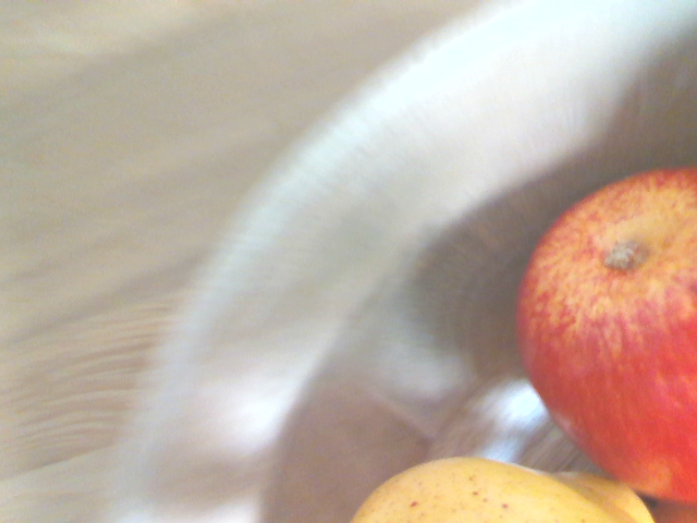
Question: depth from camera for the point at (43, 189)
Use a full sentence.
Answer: The range from the camera to the point at (43, 189) is 10.8 in.

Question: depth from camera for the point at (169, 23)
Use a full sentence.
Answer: The range from the camera to the point at (169, 23) is 11.0 in.

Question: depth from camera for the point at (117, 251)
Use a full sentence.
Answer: The range from the camera to the point at (117, 251) is 10.7 in.

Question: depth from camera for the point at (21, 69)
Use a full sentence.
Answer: The range from the camera to the point at (21, 69) is 10.9 in.

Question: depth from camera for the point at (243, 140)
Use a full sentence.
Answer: The range from the camera to the point at (243, 140) is 10.8 in.

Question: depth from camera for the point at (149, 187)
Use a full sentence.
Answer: The range from the camera to the point at (149, 187) is 10.8 in.

